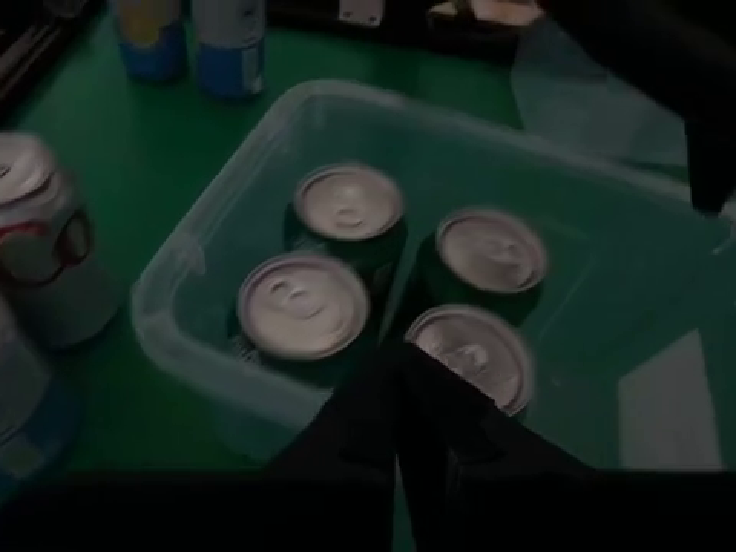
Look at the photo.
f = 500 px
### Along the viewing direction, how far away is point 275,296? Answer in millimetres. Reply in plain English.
Along the camera's viewing axis, point 275,296 is 216 millimetres out.

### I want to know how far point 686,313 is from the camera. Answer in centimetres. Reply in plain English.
The estimated depth of point 686,313 from the camera is 26.2 centimetres.

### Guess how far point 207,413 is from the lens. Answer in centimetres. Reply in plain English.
The estimated depth of point 207,413 from the camera is 30.3 centimetres.

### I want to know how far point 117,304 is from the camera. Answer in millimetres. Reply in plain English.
Looking through the camera, point 117,304 is about 322 millimetres away.

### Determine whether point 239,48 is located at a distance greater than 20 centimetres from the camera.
Yes

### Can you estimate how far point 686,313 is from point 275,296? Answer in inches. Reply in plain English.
distance from point 275,296 to point 686,313 is roughly 8.3 inches

